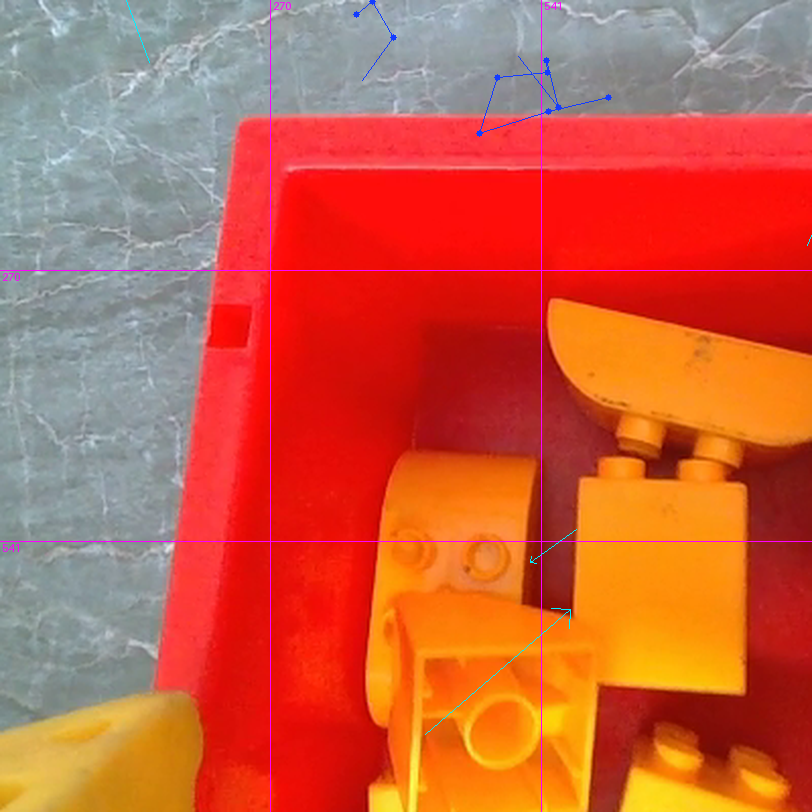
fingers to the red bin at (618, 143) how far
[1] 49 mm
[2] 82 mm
2
